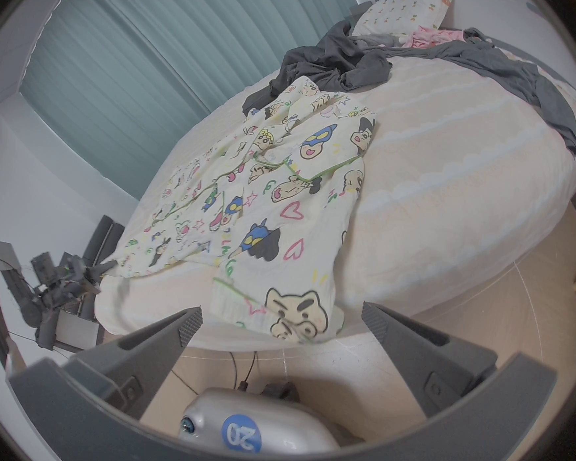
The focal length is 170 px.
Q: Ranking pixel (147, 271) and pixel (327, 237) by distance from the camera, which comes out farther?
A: Pixel (147, 271), by depth.
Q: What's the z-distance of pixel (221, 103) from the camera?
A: The camera is 126.6 cm from pixel (221, 103).
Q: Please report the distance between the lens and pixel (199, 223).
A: I'd estimate 26.2 cm.
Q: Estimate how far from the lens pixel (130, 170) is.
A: I'd say 154.1 cm.
